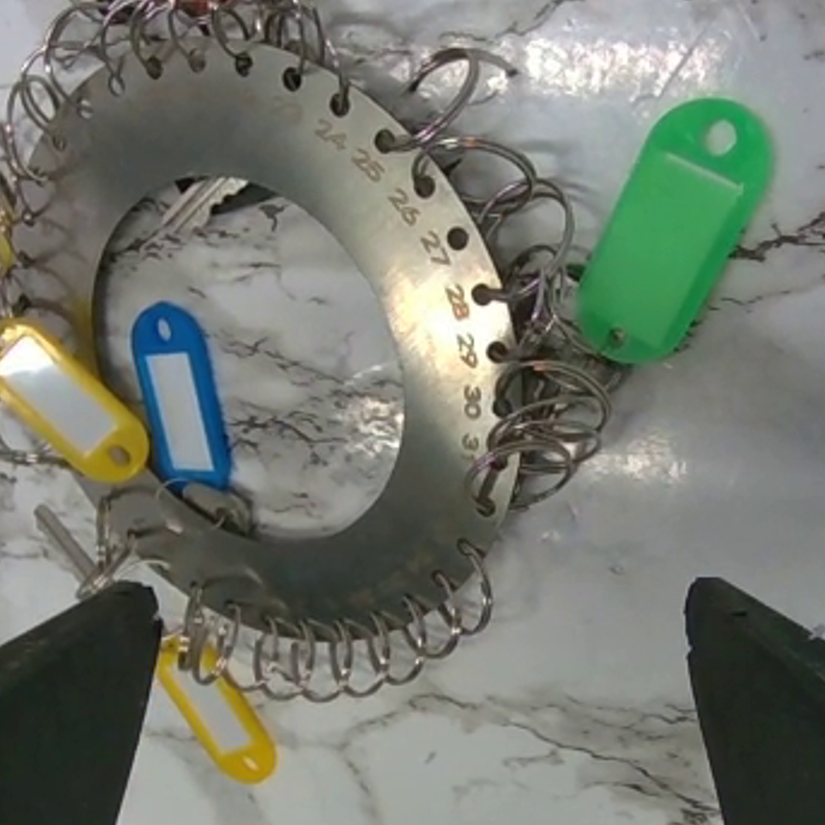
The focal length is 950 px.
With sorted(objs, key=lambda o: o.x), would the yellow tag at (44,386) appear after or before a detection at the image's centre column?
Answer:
before
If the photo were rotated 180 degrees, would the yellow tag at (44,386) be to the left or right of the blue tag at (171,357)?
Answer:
right
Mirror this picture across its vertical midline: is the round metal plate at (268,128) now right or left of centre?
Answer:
right
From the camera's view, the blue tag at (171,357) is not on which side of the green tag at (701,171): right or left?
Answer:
right
